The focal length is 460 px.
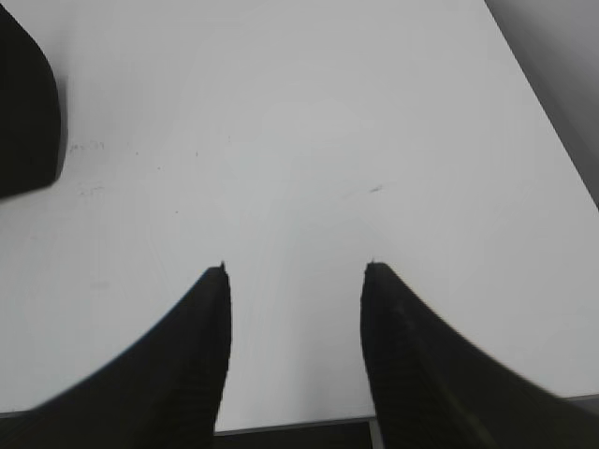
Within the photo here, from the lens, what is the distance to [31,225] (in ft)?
1.21

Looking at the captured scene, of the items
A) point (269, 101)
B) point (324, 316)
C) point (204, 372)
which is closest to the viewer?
point (204, 372)

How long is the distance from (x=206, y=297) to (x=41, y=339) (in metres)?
0.28

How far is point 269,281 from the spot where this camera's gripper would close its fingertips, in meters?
0.20

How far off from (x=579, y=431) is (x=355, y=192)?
30.1 cm

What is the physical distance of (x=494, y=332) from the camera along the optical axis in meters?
0.29

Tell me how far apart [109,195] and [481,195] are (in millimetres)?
293

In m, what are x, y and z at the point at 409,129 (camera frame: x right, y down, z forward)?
(0.090, -0.065, 0.382)

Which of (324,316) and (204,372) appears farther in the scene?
(324,316)

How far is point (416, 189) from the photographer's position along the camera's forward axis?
350 mm

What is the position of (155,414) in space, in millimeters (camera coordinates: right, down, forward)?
(-19, 27, 61)

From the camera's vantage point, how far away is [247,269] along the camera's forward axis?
328mm

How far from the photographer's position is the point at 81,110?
0.43 metres

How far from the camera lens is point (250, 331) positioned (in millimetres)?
304

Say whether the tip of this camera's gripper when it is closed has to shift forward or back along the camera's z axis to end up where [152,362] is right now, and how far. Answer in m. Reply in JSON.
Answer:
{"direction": "back", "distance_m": 0.045}

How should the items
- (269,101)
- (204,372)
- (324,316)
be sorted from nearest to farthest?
(204,372)
(324,316)
(269,101)

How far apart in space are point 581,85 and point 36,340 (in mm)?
489

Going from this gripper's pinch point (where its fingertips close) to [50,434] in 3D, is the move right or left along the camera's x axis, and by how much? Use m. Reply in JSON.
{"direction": "left", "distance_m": 0.029}

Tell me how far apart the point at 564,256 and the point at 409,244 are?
0.336ft

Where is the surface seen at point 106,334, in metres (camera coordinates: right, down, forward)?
(-0.134, 0.087, 0.317)

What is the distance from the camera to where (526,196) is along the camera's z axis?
340 millimetres

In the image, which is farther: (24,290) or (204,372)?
(24,290)

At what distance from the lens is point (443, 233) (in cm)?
32.8

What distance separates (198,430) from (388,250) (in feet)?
0.83

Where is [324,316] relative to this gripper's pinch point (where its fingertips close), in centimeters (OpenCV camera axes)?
(1.6, 4.7, 18.5)

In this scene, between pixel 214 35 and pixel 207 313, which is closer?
pixel 207 313

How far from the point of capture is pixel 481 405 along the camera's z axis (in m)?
0.06
